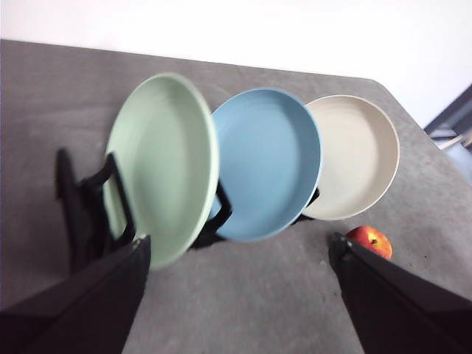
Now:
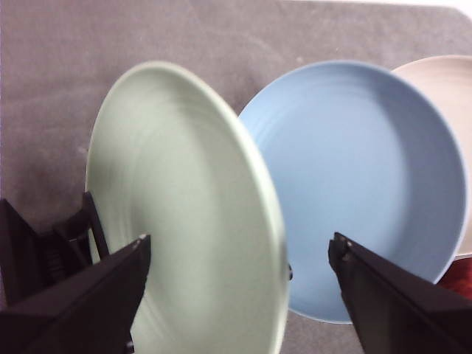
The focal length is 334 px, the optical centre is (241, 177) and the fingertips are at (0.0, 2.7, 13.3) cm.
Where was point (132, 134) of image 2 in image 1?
[138, 123]
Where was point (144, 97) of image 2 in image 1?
[148, 98]
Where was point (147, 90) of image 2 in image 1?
[154, 94]
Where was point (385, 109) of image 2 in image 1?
[288, 116]
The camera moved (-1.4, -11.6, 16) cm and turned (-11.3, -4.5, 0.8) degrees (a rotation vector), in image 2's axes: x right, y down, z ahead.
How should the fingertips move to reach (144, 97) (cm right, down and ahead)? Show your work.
Match in image 1: (148, 98)
Lens distortion: small
With the camera's turn undone = (148, 98) rotated by (11.3, 4.5, -0.8) degrees = (169, 28)
Disparity in y = 28 - 97 = -69 px
Pixels from centre = 28 - 177 = -149 px
Depth = (focal length * move down - pixels from centre * move ahead) / disparity = (334 * (-11.6) - (-149) * 16) / (-69) = (-3874.4 - (-2384)) / (-69) = -1490.4 / (-69) = 21.6 cm
Right of the camera = (x - centre x) * depth / focal length = (144 - 241) * 21.6 / 334 = -6.3 cm
Down from the camera = (y - centre y) * depth / focal length = (97 - 177) * 21.6 / 334 = -5.2 cm
Offset = (right, down, depth) - fingertips = (-6.3, -5.2, 21.6) - (0.0, 2.7, 13.3) = (-6.3, -7.9, 8.3) cm
If I closed now, would that point be between the fingertips? no
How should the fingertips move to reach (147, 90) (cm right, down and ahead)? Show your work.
Match in image 1: (154, 94)
Lens distortion: small
With the camera's turn undone = (154, 94) rotated by (11.3, 4.5, -0.8) degrees = (175, 23)
Disparity in y = 23 - 90 = -67 px
Pixels from centre = 23 - 177 = -154 px
Depth = (focal length * move down - pixels from centre * move ahead) / disparity = (334 * (-11.6) - (-154) * 16) / (-67) = (-3874.4 - (-2464)) / (-67) = -1410.4 / (-67) = 21.1 cm
Right of the camera = (x - centre x) * depth / focal length = (147 - 241) * 21.1 / 334 = -5.9 cm
Down from the camera = (y - centre y) * depth / focal length = (90 - 177) * 21.1 / 334 = -5.5 cm
Offset = (right, down, depth) - fingertips = (-5.9, -5.5, 21.1) - (0.0, 2.7, 13.3) = (-5.9, -8.2, 7.8) cm
If I closed now, would that point be between the fingertips? no
